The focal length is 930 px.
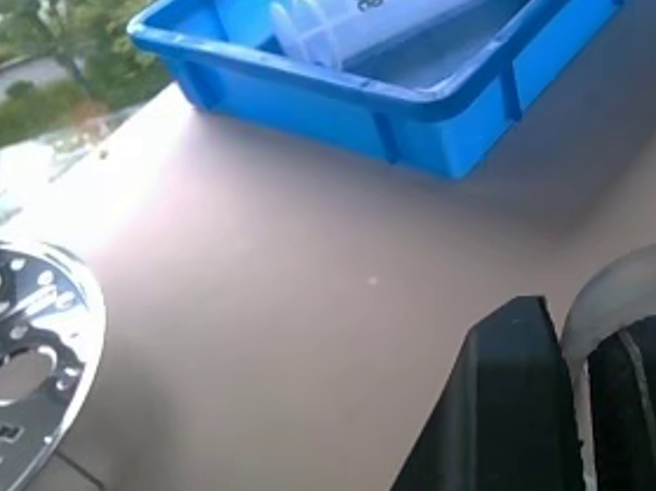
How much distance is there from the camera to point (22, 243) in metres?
0.454

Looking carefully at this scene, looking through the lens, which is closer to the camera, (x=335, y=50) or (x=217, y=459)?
(x=217, y=459)

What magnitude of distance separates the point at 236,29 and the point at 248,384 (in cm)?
26.8

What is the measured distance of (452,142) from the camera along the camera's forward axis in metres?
0.451

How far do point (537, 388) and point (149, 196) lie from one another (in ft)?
1.597

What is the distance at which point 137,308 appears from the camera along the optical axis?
1.547 ft

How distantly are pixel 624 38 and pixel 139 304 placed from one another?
303mm

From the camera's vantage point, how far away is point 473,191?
45.9 cm

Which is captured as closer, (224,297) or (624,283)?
(624,283)

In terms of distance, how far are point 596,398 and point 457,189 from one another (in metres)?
0.389

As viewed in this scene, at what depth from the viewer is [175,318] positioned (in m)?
0.457

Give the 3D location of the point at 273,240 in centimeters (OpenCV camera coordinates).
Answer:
(-2.5, -0.2, 47.9)

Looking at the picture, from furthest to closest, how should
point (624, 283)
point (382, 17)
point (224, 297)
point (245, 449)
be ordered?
1. point (382, 17)
2. point (224, 297)
3. point (245, 449)
4. point (624, 283)

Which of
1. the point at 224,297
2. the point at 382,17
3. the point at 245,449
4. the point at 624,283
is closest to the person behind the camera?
the point at 624,283

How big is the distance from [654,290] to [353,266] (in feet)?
1.152

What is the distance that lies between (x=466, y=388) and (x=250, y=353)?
1.158 ft

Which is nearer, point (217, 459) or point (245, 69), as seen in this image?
point (217, 459)

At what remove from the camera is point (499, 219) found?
1.439 feet

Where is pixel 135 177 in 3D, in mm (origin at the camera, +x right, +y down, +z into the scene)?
(-109, -39, 563)

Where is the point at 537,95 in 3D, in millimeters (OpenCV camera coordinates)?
(115, -83, 500)

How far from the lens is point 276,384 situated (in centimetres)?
40.5

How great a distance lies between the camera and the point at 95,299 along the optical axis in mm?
402

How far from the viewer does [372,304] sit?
42.4 centimetres
